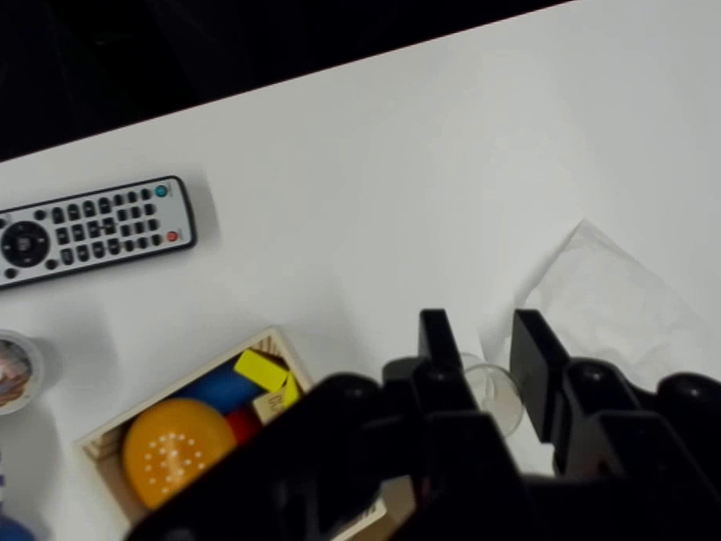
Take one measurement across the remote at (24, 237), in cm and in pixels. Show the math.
True size ≈ 4.9 cm
Opposite edges: (18, 207), (34, 281)
Size in the image = √((34 − 18)² + (281 − 207)²) = 76 px
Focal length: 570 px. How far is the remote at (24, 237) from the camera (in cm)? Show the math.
Depth = focal length × true size / size in the image = 570 × 4.9 / 76 = 36.8 cm
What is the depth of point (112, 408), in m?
0.394
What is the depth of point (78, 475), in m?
0.389
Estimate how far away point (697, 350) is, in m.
0.443
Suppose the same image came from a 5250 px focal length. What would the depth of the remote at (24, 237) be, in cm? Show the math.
Depth = focal length × true size / size in the image = 5250 × 4.9 / 76 = 338.5 cm
